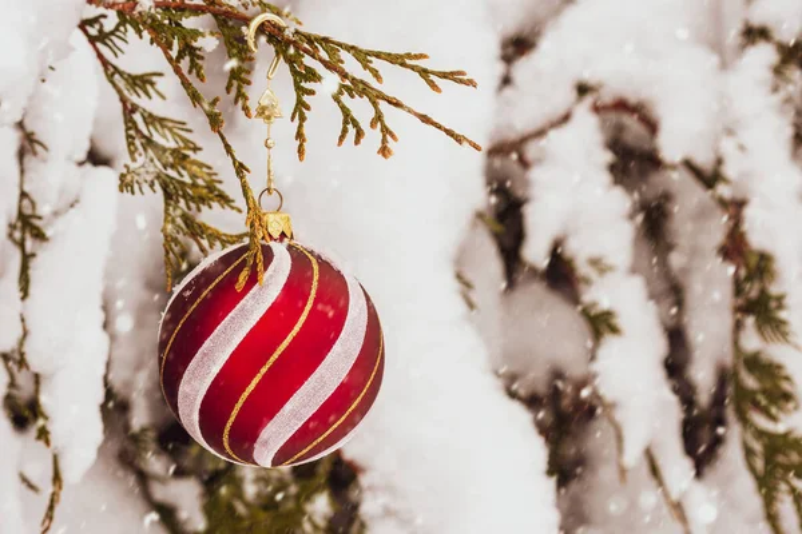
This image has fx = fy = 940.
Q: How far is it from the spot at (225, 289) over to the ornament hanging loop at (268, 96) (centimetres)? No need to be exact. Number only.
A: 6
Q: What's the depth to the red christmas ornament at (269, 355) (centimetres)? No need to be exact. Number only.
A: 28
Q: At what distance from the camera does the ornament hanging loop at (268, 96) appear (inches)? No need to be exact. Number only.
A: 12
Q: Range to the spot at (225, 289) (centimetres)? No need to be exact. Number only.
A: 29
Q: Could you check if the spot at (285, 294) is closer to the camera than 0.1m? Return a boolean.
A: false
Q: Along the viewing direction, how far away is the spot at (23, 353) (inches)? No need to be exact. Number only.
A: 16
